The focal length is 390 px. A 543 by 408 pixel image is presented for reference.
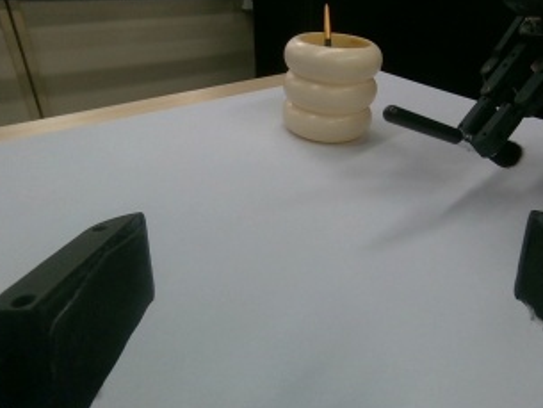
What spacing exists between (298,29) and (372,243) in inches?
49.07

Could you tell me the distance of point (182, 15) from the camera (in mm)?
1580

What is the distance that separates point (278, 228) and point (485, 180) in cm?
21.8

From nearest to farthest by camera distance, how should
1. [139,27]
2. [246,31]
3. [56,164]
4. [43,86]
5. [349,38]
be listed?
[56,164], [349,38], [43,86], [139,27], [246,31]

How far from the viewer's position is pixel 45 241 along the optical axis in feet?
0.881

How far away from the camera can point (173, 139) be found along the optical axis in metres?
0.408

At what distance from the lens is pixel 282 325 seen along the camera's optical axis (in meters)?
0.217

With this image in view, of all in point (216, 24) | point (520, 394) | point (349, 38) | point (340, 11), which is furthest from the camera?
point (216, 24)

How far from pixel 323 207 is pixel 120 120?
270mm

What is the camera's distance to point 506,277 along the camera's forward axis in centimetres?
25.3

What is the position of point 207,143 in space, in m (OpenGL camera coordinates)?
(-0.066, 0.063, -0.406)

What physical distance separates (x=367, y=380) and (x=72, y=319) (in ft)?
0.540

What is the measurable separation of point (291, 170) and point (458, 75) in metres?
0.773

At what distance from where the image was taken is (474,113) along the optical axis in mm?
302

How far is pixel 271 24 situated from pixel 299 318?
55.92 inches

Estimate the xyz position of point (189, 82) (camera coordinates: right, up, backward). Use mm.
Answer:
(-359, 536, -1730)

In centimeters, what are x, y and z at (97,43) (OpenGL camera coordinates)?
(-62.8, 57.9, -142.4)

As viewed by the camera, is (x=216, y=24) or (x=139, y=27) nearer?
(x=139, y=27)

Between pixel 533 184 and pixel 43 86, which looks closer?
pixel 533 184

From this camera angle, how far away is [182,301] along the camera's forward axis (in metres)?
0.229

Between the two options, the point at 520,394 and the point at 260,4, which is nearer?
the point at 520,394

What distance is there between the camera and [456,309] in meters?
0.229

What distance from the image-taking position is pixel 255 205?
314 millimetres
